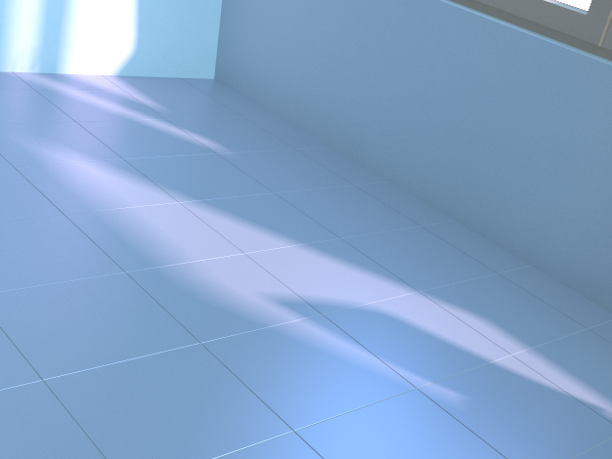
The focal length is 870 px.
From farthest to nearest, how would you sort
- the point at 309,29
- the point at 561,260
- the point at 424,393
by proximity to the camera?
1. the point at 309,29
2. the point at 561,260
3. the point at 424,393

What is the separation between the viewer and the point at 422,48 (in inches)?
125

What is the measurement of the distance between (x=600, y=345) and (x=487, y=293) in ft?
1.19

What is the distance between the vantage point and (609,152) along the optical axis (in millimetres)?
2664

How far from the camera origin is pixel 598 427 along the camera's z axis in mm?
2086

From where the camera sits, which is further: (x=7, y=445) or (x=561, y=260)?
(x=561, y=260)

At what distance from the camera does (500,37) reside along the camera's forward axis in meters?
2.92

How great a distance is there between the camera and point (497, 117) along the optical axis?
9.73 ft

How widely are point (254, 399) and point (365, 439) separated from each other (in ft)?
0.83

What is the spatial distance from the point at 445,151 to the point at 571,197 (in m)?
0.54

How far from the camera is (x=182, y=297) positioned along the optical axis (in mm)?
2213

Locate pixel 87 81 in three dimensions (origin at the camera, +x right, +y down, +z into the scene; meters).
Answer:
(-0.92, -0.62, 3.67)

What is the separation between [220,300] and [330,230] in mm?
668

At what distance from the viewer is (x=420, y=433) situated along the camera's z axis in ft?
6.24

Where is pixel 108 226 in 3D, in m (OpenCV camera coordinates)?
(-0.56, -0.01, 2.49)

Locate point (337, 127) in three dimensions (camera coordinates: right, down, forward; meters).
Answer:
(0.13, -0.42, 3.56)

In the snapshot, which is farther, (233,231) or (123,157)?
(123,157)

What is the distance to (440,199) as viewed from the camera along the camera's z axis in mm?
3192

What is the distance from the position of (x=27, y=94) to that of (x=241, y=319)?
166cm

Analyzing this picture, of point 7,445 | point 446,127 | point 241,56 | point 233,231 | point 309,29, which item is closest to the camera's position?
point 7,445

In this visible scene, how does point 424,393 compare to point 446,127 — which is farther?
point 446,127

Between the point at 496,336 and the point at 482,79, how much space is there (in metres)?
1.02

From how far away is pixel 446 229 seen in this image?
10.0 ft
